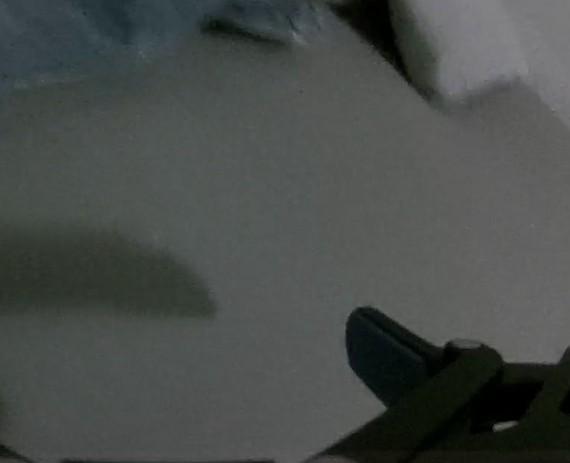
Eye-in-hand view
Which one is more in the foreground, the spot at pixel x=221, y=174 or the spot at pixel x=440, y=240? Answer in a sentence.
Comparing how far the spot at pixel x=221, y=174 and the spot at pixel x=440, y=240 are from the camera, the nearer is the spot at pixel x=221, y=174.

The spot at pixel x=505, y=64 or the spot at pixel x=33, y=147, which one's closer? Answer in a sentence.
For the spot at pixel x=33, y=147 versus the spot at pixel x=505, y=64, closer to the camera is the spot at pixel x=33, y=147.

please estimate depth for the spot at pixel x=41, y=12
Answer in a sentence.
The z-distance from the camera to the spot at pixel x=41, y=12 is 19.7 cm.

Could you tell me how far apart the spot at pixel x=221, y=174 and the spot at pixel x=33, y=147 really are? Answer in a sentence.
The straight-line distance between the spot at pixel x=221, y=174 and the spot at pixel x=33, y=147 is 8.1 cm.

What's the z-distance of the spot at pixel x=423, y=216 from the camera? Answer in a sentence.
The depth of the spot at pixel x=423, y=216 is 30.1 cm.

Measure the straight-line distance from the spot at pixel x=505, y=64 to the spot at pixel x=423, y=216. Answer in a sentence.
The direct distance between the spot at pixel x=505, y=64 and the spot at pixel x=423, y=216 works out to 24.6 cm.

